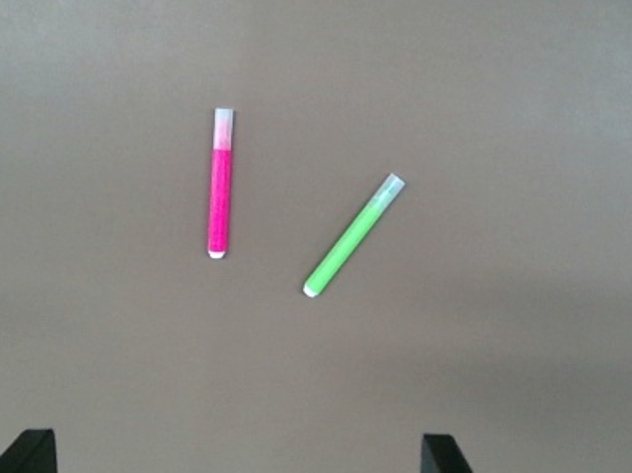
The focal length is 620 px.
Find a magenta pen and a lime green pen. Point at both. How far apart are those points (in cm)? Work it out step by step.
Magenta pen: at (222, 183), depth ≈ 54.9 cm
Lime green pen: at (350, 236), depth ≈ 55.2 cm
Offset in the image plane ≈ 12.3 cm
Depth offset = 55.2 - 54.9 = 0.3 cm
Total distance = √(offset in the image plane² + depth offset²) = √(12.3² + 0.3²) = 12.3 cm
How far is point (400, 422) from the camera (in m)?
0.589
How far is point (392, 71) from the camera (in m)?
0.536
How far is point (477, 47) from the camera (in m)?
0.530
